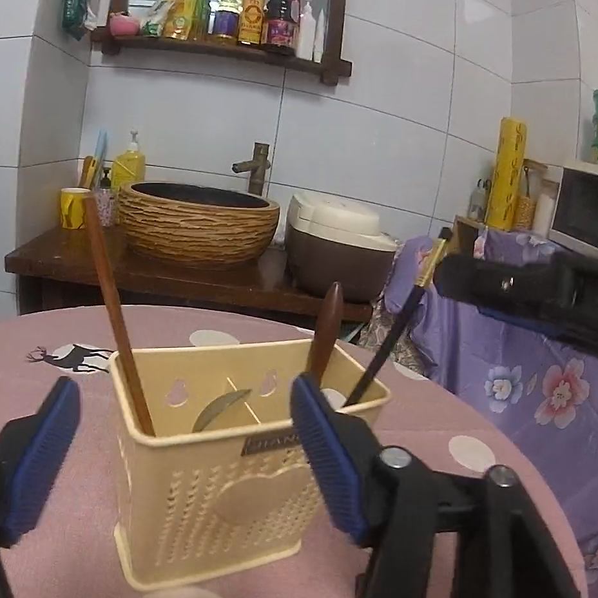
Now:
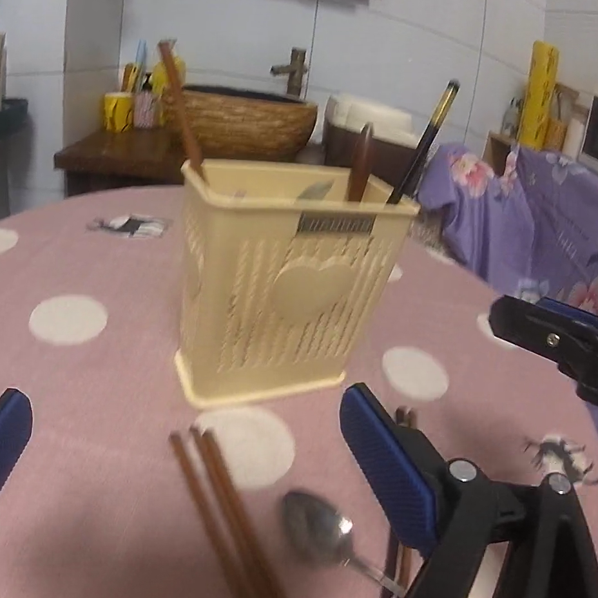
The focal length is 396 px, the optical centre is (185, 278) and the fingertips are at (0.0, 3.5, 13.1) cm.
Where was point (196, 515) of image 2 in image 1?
out of view
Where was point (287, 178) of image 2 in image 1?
[235, 359]
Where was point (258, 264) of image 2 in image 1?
[195, 487]
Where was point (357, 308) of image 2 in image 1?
[314, 496]
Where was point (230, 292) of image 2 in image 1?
[164, 511]
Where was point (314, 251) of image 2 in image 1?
[262, 465]
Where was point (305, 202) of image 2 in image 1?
[250, 427]
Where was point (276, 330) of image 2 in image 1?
[219, 529]
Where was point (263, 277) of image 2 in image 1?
[202, 496]
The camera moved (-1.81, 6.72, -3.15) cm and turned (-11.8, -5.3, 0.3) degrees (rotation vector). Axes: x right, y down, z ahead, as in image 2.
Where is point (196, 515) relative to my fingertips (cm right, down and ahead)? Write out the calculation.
In image 1: out of view, so can't triangulate
Depth by eye ≈ 19.7 cm
Right of the camera ≈ 0.6 cm
Down from the camera ≈ 13.5 cm
From the fingertips = (right, down, depth) - fingertips = (0.6, 13.5, 19.7) - (0.0, 3.5, 13.1) = (0.6, 10.0, 6.6) cm
Would closing now pinch that exact spot? no
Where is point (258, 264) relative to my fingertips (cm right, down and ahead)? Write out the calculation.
In image 1: (195, 487)
Lens distortion: too large to triangulate
Depth by eye ≈ 20.9 cm
Right of the camera = (x - centre x) · depth / focal length = (258 - 185) · 20.9 / 396 = 3.9 cm
Down from the camera = (y - centre y) · depth / focal length = (264 - 278) · 20.9 / 396 = -0.7 cm
From the fingertips = (right, down, depth) - fingertips = (3.9, -0.7, 20.9) - (0.0, 3.5, 13.1) = (3.9, -4.2, 7.8) cm
Would closing now pinch that exact spot? no
